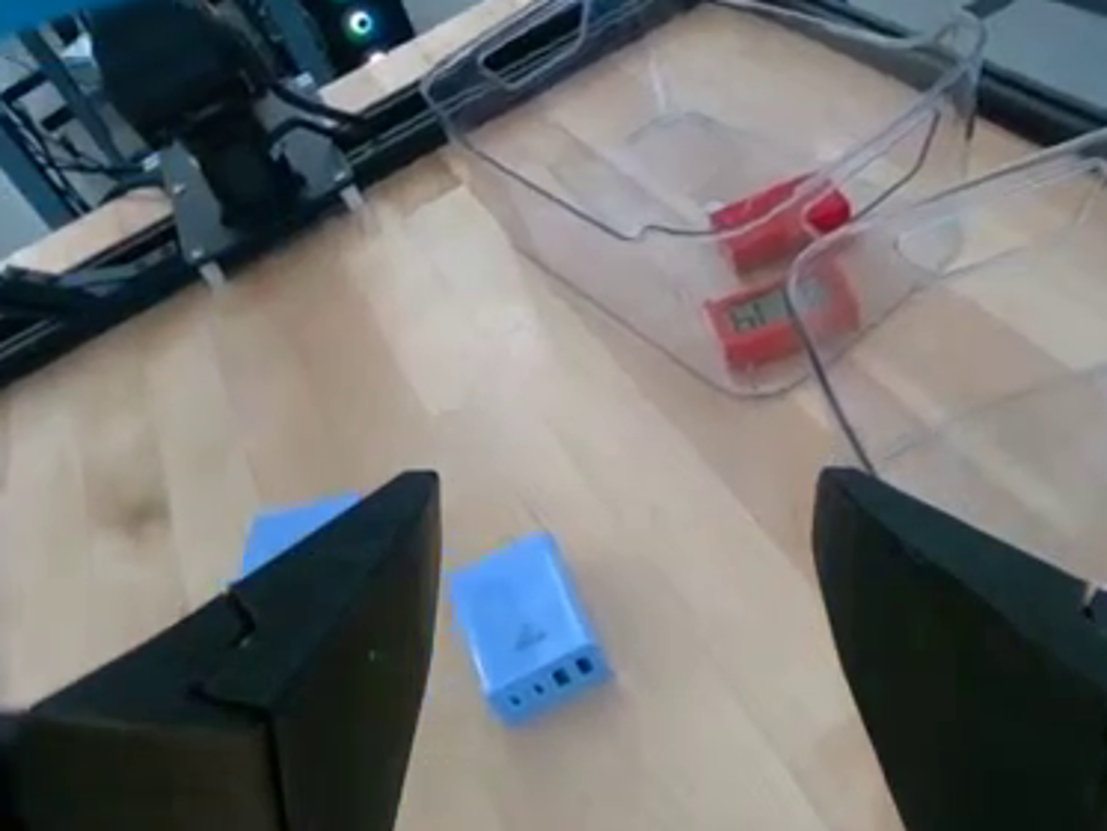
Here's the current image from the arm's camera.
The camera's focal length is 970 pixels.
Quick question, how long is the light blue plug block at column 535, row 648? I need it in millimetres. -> About 62 millimetres
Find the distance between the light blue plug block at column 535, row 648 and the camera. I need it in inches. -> About 13.9 inches
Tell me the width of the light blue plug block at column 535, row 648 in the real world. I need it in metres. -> About 0.043 metres
